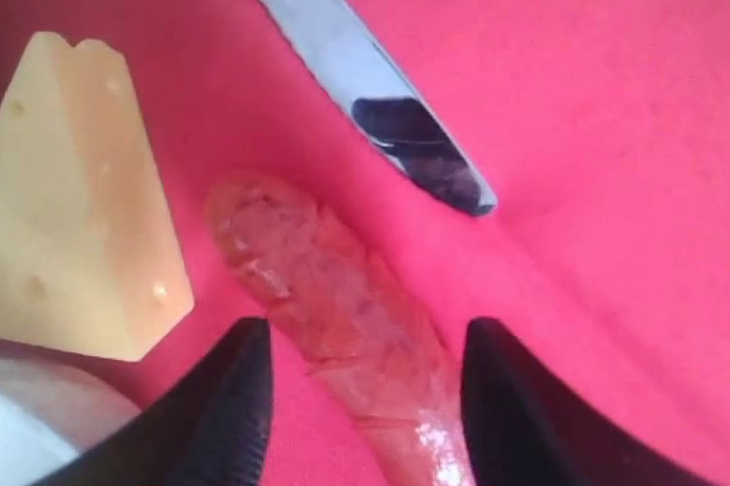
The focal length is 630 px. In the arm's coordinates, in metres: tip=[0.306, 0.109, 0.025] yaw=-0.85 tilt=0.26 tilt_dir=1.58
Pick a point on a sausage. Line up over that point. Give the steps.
Sausage: pixel (330, 290)
Going straight down, the gripper lands at: (373, 328)
Error right in the picture: about -0.010 m
Error up in the picture: about 0.006 m
Picture right, in the arm's axes = (cos(yaw), sin(yaw)) = (cos(-0.85), sin(-0.85)) = (0.660, -0.751)
Picture up, in the arm's axes = (-sin(yaw), cos(yaw)) = (0.751, 0.660)
Move = error right * picture right + error up * picture up = -0.010 * (0.660, -0.751) + 0.006 * (0.751, 0.660) = (-0.002, 0.011) m
New position = tip + move = (0.306, 0.109) + (-0.002, 0.011) = (0.304, 0.120) m
Length of the move = sqrt((-0.002)^2 + 0.011^2) = 0.011 m
Lined up before the move (within 0.02 m)? 0.011 < 0.02, so yes
